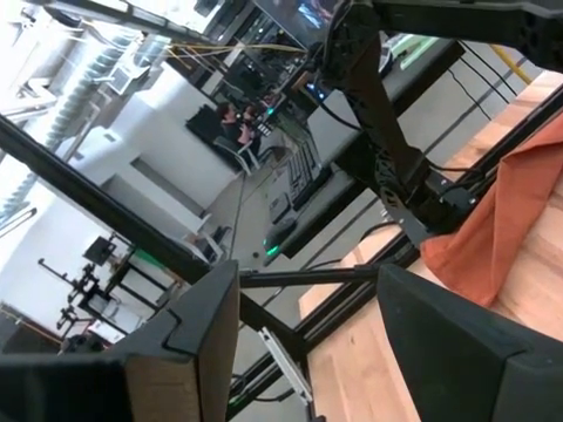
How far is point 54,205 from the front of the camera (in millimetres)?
5019

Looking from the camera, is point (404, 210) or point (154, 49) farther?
point (154, 49)

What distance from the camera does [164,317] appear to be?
0.07 m

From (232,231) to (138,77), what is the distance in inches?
93.51

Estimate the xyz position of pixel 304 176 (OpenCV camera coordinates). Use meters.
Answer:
(0.071, -0.110, 1.211)

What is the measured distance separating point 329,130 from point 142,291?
4933 mm

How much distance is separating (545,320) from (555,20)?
32.4 cm

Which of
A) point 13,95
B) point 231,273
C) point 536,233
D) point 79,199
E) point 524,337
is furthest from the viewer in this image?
point 13,95

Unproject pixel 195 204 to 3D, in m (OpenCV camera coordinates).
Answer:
(-1.188, -0.089, 5.193)

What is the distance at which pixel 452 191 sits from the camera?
2.182 feet

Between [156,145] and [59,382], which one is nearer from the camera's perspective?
[59,382]

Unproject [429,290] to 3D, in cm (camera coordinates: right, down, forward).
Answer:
(3.4, 1.8, 8.8)

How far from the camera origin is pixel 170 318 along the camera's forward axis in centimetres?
7.0

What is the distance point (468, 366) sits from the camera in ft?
0.23

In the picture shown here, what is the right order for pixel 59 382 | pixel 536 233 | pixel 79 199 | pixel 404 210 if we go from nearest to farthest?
pixel 59 382 < pixel 536 233 < pixel 79 199 < pixel 404 210

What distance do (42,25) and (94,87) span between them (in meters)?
1.00

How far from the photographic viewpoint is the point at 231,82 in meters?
4.72

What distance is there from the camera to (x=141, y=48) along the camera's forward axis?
465.4cm

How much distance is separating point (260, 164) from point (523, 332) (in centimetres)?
485.3

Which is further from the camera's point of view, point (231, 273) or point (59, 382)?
point (231, 273)

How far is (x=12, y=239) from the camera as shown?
189.37 inches

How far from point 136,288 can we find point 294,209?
4825mm

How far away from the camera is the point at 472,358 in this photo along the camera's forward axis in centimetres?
6.8
